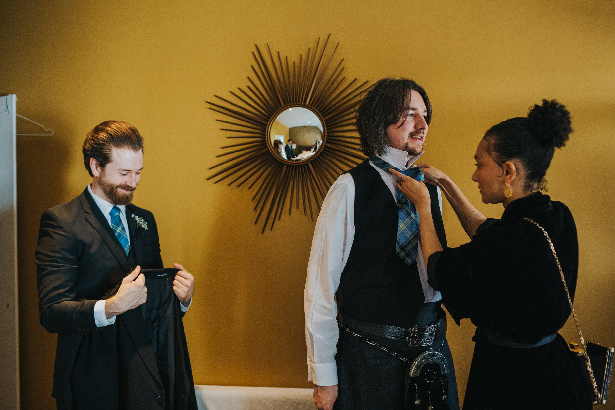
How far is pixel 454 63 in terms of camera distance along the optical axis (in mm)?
1920

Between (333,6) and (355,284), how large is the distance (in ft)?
5.10

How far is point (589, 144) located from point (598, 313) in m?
0.89

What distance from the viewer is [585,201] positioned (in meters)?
1.86

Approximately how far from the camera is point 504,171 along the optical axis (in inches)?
45.6

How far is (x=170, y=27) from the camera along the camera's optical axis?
205 cm

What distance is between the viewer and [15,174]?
1.98 m

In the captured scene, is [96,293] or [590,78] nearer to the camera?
[96,293]

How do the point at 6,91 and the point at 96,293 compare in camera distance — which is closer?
the point at 96,293

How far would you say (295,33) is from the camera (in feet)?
6.50

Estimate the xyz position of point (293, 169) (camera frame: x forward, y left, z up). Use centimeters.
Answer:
(199, 8, 20)

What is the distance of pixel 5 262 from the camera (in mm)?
1975

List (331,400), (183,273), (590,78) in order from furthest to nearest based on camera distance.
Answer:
(590,78) > (183,273) > (331,400)

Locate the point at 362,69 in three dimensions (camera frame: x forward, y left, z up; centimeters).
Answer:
(196, -31, 75)

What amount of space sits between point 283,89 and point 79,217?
1.19 metres

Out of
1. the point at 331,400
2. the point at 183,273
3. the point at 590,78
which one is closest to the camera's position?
the point at 331,400

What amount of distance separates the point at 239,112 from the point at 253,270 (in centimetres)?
91

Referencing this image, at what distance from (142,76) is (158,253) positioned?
1.08 meters

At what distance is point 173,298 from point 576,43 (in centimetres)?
239

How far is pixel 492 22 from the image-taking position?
190 cm

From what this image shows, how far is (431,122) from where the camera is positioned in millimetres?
1957

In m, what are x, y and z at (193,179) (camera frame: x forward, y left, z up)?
(2.05, 0.67, 0.15)

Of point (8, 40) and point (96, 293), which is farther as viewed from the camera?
point (8, 40)
